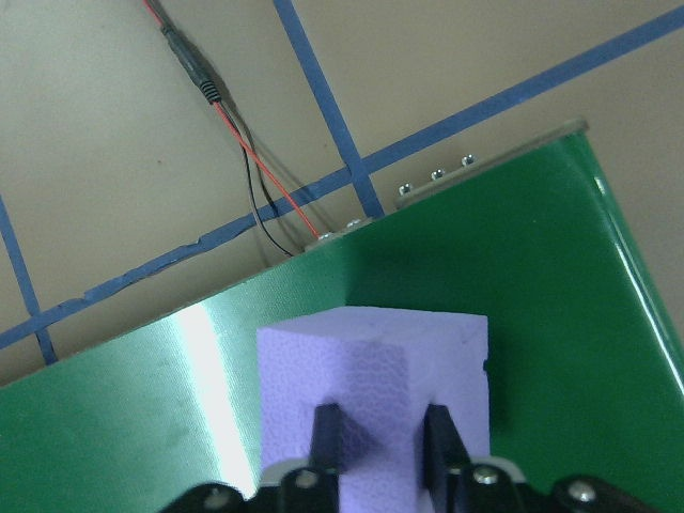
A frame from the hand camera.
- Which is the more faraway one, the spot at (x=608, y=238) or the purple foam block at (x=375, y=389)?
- The spot at (x=608, y=238)
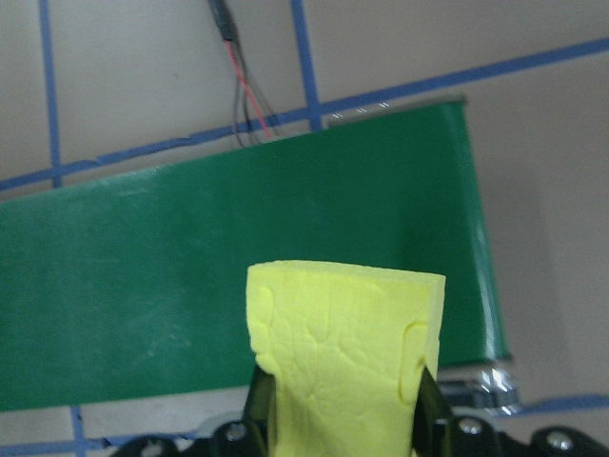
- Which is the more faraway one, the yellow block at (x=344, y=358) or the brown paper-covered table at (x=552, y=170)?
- The brown paper-covered table
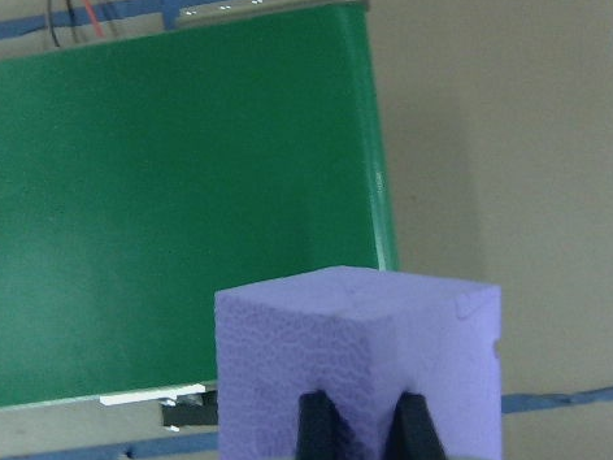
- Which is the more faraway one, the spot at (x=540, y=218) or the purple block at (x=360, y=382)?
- The spot at (x=540, y=218)
